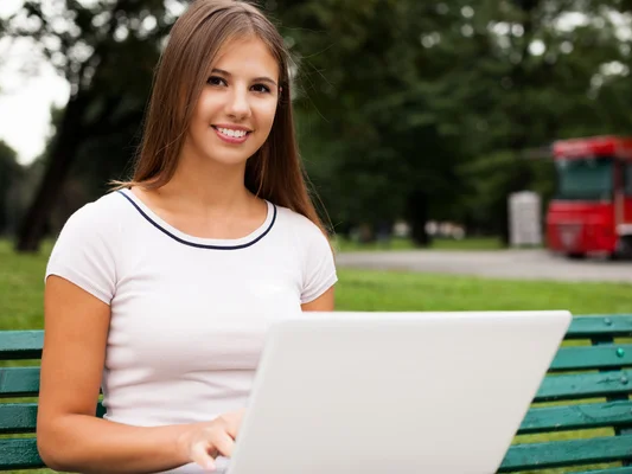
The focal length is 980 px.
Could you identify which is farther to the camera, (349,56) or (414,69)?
(414,69)

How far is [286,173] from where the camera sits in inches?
95.5

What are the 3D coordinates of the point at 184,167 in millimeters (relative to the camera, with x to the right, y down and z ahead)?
(-291, -153, 2156)

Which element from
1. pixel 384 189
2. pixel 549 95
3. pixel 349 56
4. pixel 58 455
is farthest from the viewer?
pixel 384 189

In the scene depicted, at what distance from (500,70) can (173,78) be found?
106ft

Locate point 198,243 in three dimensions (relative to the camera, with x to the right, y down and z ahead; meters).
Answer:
(-0.25, 0.01, 2.05)

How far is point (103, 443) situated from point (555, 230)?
71.5 feet

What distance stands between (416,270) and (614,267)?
13.9 ft

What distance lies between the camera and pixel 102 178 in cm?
3550

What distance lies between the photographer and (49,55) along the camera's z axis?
60.0 ft

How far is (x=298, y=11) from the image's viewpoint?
53.3 feet

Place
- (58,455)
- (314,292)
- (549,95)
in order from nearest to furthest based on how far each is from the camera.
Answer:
(58,455)
(314,292)
(549,95)

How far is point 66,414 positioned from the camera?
5.93ft

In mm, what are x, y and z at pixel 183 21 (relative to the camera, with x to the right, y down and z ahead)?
(-285, -461, 2092)

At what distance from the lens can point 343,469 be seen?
4.89 feet

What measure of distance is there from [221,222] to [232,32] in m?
0.41

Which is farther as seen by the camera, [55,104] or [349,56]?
[55,104]

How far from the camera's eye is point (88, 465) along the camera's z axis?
1.76m

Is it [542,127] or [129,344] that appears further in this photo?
[542,127]

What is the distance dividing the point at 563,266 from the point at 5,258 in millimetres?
10864

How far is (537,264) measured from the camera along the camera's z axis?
20669 mm

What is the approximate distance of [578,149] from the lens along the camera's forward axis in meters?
22.9

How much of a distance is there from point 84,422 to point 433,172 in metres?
38.5
